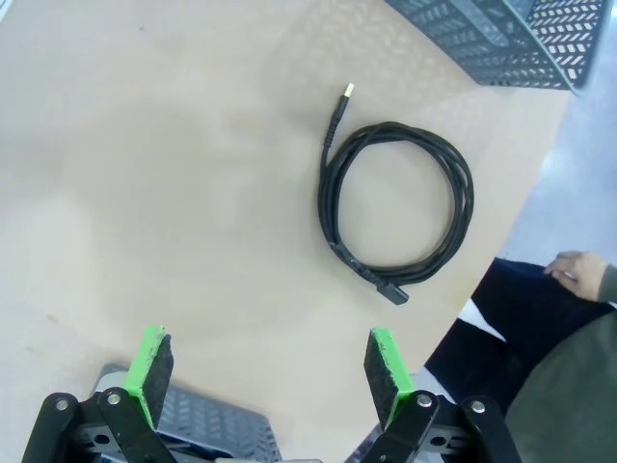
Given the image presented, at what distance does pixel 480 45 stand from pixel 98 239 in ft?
1.225

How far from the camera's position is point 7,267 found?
25.2 centimetres

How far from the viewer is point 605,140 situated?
1.358 metres

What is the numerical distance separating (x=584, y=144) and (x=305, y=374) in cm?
180.3

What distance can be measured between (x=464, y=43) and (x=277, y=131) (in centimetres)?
18.8

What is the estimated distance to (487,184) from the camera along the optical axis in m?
0.349

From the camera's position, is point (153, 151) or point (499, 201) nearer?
point (153, 151)

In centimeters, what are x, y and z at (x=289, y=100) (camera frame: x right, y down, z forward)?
(-1.7, -11.8, 28.0)

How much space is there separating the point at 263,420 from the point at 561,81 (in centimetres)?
43.6

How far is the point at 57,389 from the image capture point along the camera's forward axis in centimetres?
29.7

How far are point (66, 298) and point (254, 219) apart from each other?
7.91 inches

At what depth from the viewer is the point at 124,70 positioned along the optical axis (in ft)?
0.784

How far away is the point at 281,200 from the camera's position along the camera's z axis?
11.92 inches

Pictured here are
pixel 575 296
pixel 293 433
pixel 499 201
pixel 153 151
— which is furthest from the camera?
pixel 575 296

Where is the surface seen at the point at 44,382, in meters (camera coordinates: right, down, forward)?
(-0.299, 0.160, 0.291)

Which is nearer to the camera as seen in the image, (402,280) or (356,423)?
(402,280)

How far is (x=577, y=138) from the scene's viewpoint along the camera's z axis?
4.284ft

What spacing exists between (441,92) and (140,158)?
0.934 ft

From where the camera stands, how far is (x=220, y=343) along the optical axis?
327 mm

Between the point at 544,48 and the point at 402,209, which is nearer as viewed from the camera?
the point at 544,48

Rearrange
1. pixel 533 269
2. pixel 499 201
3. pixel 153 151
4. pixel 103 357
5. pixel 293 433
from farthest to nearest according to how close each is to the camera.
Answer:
pixel 533 269, pixel 293 433, pixel 499 201, pixel 103 357, pixel 153 151

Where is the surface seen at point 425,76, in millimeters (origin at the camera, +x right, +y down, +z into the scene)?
(111, -158, 300)

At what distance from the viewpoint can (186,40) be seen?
245 millimetres
